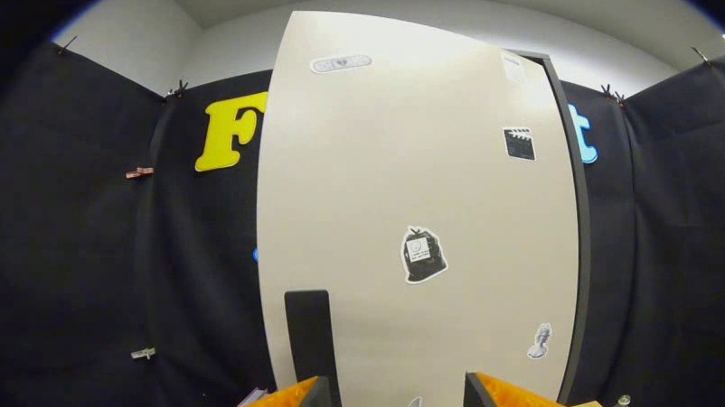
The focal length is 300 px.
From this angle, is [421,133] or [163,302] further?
[163,302]

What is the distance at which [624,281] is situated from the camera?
73.1 cm

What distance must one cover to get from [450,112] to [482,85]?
72 mm

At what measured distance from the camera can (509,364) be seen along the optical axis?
0.25 metres

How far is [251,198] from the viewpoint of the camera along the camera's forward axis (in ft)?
2.67

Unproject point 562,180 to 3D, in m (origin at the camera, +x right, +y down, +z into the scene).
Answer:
(0.236, -0.042, 0.298)

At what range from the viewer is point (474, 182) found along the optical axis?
0.29m

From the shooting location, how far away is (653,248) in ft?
2.21

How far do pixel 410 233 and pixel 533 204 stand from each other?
147mm

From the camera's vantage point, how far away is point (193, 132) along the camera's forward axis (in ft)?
2.88

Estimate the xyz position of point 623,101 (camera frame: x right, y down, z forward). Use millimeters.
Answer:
(1081, -600, 842)

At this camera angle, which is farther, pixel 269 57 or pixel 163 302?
pixel 269 57

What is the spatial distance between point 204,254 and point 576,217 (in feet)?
2.92

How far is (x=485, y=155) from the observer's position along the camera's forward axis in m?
0.29

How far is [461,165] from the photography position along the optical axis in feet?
0.95

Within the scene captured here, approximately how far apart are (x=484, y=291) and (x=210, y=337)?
0.83 m

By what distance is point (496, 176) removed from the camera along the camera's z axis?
29.1cm

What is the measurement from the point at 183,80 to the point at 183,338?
1154mm

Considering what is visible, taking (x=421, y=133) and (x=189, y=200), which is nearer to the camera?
(x=421, y=133)

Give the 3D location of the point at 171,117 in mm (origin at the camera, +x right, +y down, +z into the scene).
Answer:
(-711, -401, 896)

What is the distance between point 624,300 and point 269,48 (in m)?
1.76
